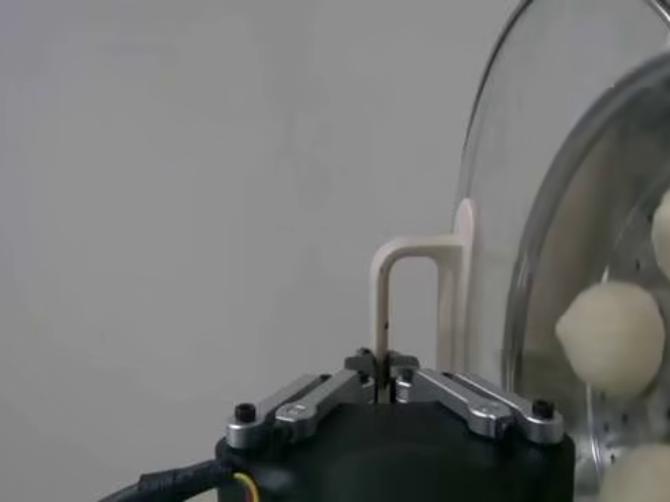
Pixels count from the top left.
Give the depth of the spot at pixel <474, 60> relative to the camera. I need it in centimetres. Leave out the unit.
51.5
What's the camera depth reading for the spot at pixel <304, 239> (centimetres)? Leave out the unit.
54.6
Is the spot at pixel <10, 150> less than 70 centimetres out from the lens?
Yes
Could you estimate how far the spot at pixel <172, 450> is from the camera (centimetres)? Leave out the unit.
58.5
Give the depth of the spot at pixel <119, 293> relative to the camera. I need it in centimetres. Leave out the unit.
56.7
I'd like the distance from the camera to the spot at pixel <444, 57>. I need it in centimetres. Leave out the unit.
51.7
